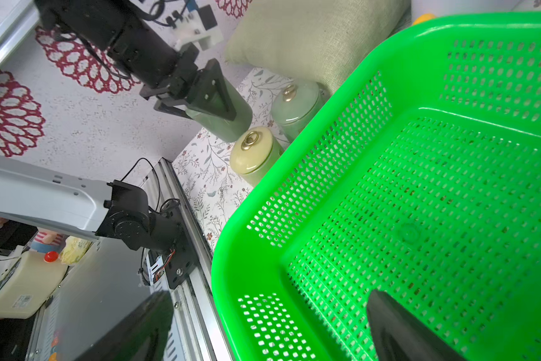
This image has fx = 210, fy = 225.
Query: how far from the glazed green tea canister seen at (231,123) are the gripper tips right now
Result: approximately 10.6 in
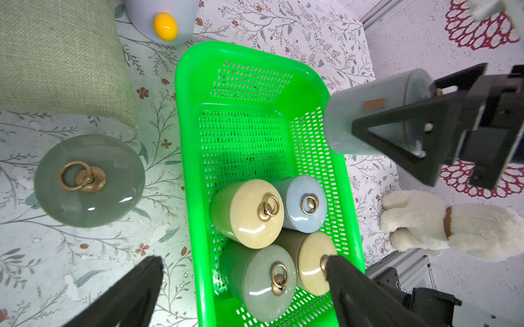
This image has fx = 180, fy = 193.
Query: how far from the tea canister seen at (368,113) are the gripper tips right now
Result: approximately 6.9 in
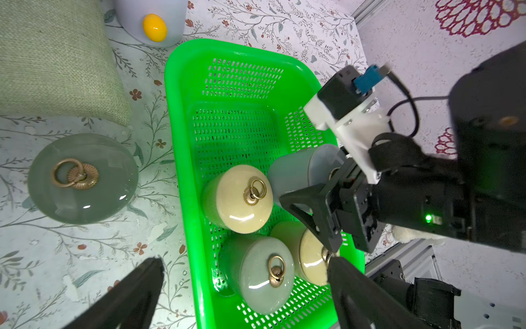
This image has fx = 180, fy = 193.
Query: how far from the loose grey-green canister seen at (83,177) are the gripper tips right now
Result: approximately 6.2 in
